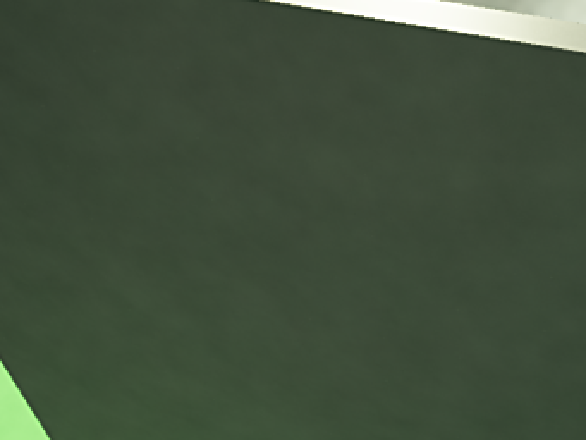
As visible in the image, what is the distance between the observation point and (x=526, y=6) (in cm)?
97.7

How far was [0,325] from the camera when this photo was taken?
84.0 centimetres

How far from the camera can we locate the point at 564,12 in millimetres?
1009

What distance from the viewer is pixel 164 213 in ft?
1.990

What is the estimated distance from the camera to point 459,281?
1.759 ft
